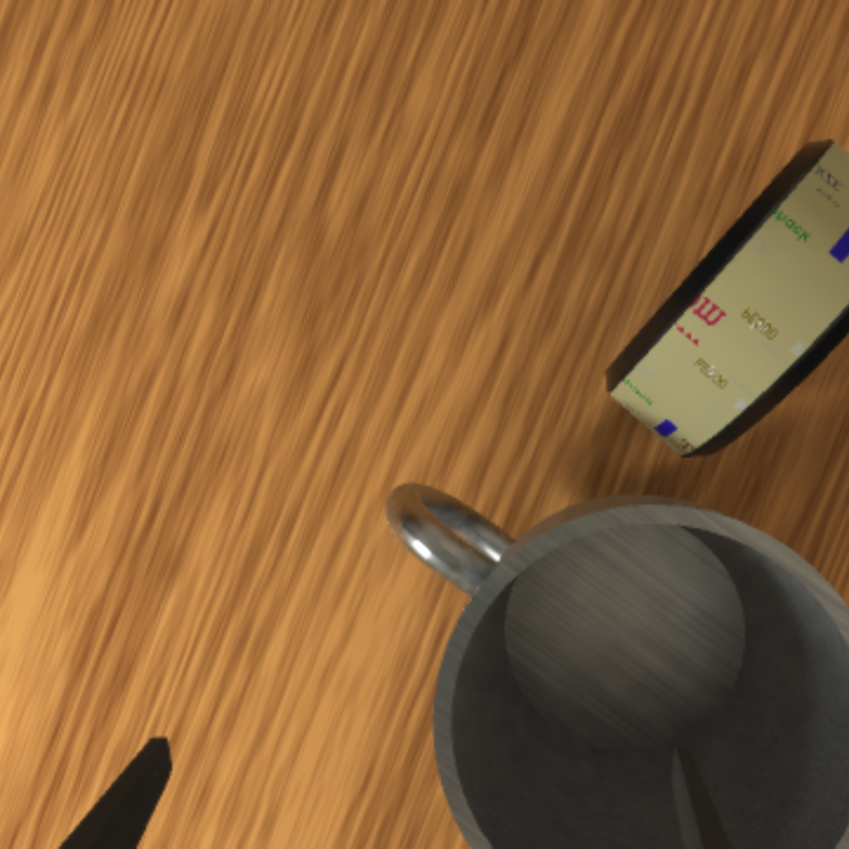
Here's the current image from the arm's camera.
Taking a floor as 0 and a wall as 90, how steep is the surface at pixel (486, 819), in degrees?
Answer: 88 deg
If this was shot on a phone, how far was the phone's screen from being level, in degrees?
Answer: 9 deg
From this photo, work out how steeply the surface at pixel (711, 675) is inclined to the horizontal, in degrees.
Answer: 0 deg
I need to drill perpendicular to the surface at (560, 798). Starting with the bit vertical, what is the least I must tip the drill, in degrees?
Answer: 86 deg
